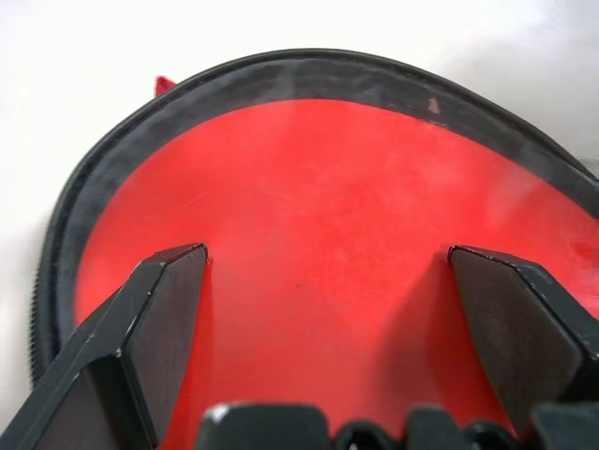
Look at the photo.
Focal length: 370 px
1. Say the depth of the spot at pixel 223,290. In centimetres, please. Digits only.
10.0
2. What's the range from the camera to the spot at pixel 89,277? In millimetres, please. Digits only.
92
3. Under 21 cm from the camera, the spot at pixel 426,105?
Yes
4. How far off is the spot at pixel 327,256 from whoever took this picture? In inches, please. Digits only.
4.2
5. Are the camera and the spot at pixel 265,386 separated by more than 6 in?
No
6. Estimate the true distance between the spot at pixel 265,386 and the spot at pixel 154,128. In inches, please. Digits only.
3.3
